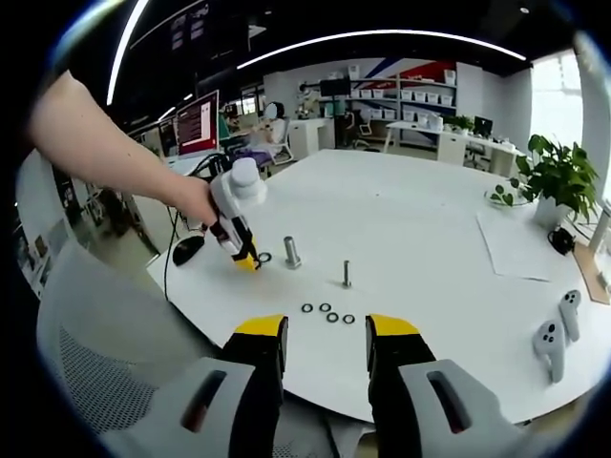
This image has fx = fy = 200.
How far does the point at column 458, row 146 lie from the point of view of this shot in millimetres?
Depth: 2377 millimetres.
What is the depth value of the point at column 392, row 238 in millimetres?
Around 446 millimetres.
whats closer to the camera the point at column 461, row 183 or the point at column 305, row 385
That would be the point at column 305, row 385.
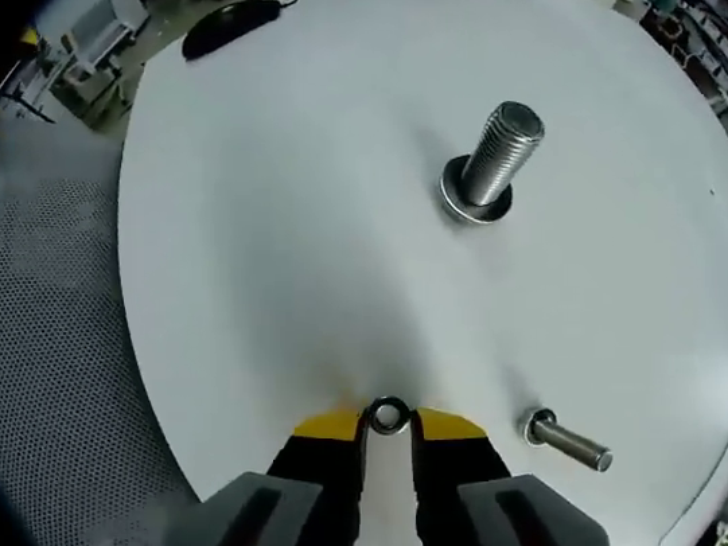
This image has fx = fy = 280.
How far does the point at column 197, row 209 lie from the point of view of this shot in millimetres?
Depth: 152 millimetres.
What is the depth value of the point at column 392, row 148 in millimetres?
Around 151 millimetres.
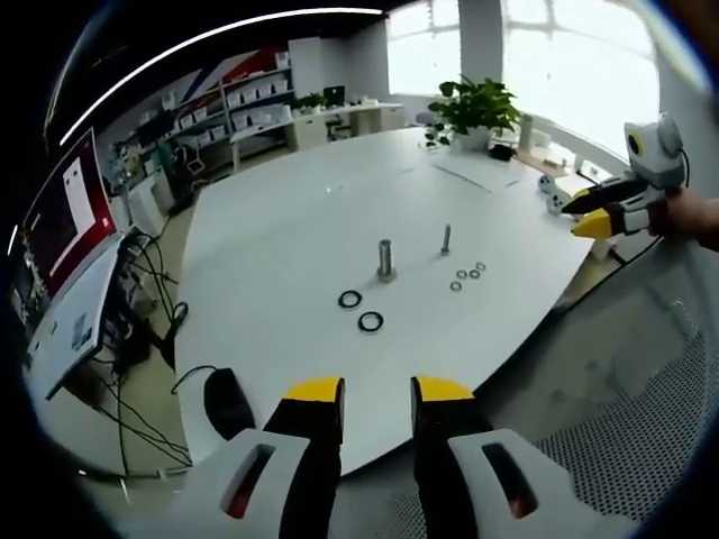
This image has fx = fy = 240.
How far does the point at column 515, row 277 lie from the point of view of this shot in millimetres?
Depth: 360 millimetres.
What is the depth value of the point at column 198, row 359 in millimetres?
Around 284 millimetres.
